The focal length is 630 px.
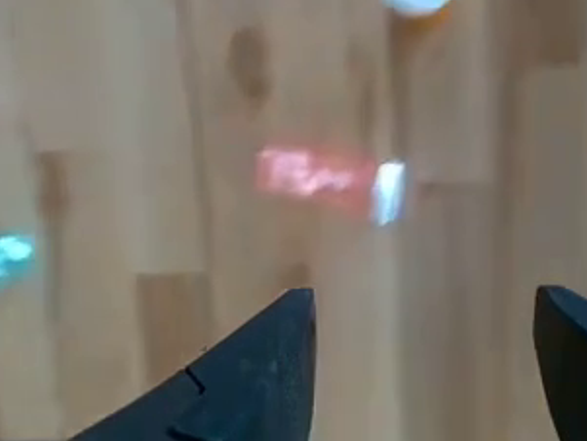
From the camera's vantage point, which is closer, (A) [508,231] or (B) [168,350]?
(A) [508,231]

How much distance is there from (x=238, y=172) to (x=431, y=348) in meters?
0.12

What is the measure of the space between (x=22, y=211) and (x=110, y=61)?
9.0 cm

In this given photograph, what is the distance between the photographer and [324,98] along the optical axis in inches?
11.40

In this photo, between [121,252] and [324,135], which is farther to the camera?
[121,252]

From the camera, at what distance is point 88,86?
0.31 metres

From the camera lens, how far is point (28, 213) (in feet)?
1.10

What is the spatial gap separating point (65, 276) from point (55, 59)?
10.7cm

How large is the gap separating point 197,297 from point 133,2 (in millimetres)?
143

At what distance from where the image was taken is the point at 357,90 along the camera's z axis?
0.28m

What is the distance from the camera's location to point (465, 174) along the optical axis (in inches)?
11.10

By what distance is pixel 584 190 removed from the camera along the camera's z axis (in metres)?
0.27

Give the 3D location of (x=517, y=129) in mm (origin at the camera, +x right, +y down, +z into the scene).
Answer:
(101, -41, 273)

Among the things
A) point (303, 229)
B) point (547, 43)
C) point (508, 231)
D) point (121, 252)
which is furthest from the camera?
point (121, 252)

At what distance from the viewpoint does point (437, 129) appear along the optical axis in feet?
0.92

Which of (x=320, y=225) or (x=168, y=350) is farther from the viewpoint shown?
(x=168, y=350)

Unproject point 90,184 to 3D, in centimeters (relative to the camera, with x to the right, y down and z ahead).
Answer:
(-9.8, -1.8, 32.4)

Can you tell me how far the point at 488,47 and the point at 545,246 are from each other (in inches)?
3.70

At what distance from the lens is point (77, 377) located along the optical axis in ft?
1.15

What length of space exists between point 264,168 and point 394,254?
74mm

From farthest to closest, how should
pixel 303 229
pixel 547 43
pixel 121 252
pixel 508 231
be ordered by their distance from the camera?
pixel 121 252, pixel 303 229, pixel 508 231, pixel 547 43

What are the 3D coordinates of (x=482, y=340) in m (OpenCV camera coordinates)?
(0.091, 0.058, 0.296)

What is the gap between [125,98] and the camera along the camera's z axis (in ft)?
1.02
